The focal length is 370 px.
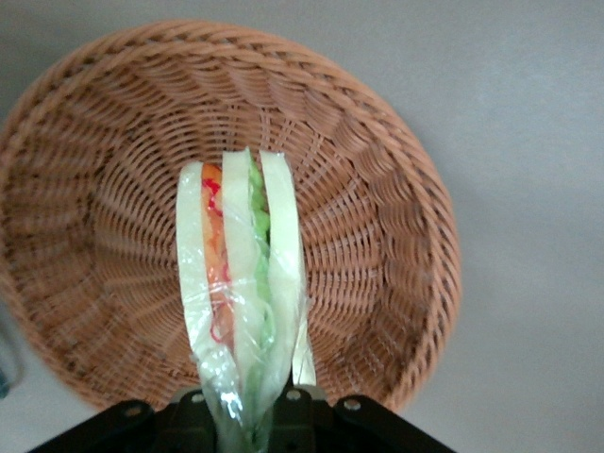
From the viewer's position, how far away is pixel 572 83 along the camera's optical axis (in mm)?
215

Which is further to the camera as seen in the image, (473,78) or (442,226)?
(473,78)

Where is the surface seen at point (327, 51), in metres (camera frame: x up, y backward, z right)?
(0.109, -0.221, 0.014)

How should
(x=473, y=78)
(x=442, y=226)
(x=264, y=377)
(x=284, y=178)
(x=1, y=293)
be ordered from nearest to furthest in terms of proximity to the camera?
1. (x=264, y=377)
2. (x=284, y=178)
3. (x=442, y=226)
4. (x=473, y=78)
5. (x=1, y=293)

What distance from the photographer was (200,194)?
0.125m

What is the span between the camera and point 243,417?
0.107 metres

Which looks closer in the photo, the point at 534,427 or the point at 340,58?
the point at 340,58

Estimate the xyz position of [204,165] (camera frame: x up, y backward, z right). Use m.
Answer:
(0.024, -0.132, -0.036)

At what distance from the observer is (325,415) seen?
0.107 meters

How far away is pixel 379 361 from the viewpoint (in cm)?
25.0

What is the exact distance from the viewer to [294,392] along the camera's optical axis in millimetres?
115

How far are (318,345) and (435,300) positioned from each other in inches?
4.14

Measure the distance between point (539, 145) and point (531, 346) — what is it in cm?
15.4

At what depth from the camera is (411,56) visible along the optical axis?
0.218m

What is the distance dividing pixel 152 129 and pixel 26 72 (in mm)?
95

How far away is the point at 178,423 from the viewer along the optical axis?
0.096 m

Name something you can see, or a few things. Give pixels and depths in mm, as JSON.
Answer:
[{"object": "basket", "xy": [377, 189], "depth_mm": 225}, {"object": "sandwich", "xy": [243, 284], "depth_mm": 116}]

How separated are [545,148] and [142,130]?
0.846 feet
